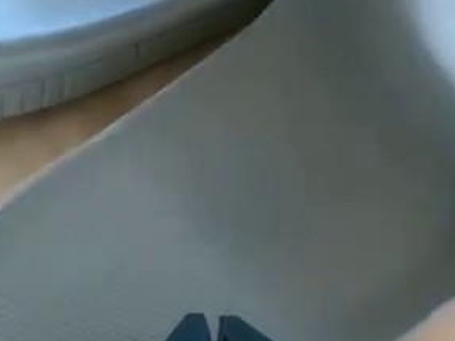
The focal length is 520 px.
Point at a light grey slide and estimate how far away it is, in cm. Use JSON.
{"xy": [416, 119], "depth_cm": 13.2}
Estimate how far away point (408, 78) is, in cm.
13.3
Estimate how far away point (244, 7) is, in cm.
15.2
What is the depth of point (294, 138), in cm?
13.2
